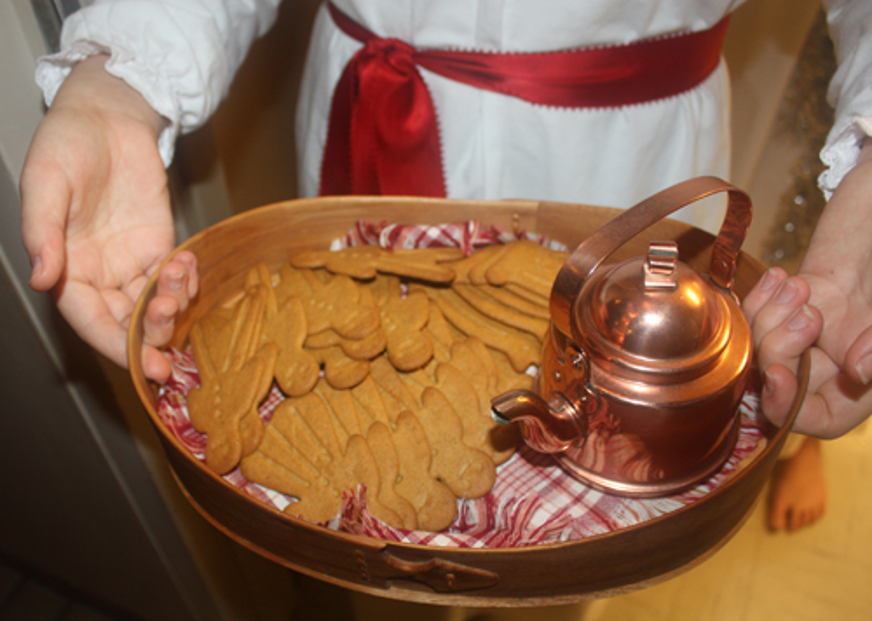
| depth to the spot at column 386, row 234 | 59 cm |
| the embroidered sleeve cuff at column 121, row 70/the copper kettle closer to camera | the copper kettle |
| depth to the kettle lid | 41 cm |
